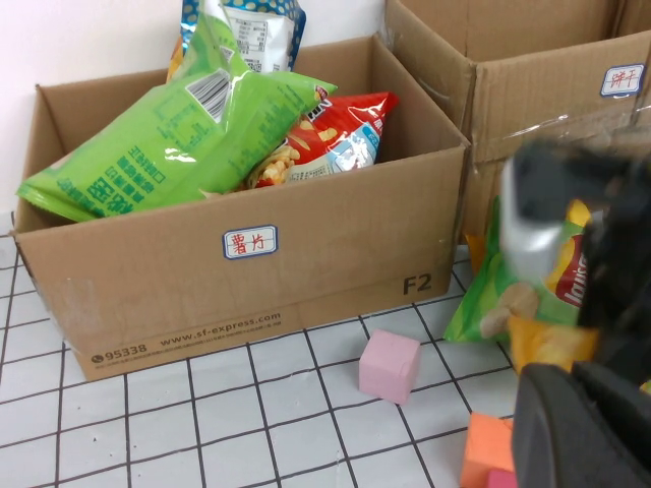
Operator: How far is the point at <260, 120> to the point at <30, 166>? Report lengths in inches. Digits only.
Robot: 6.7
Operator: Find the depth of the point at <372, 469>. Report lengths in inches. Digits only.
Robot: 16.3
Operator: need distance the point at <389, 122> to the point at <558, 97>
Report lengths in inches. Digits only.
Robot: 5.8
